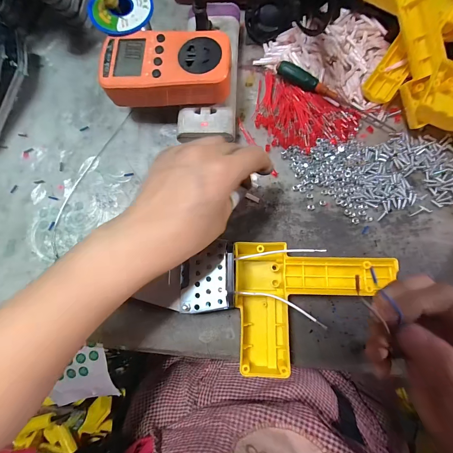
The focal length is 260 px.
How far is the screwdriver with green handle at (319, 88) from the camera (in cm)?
28.8
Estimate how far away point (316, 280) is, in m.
0.22
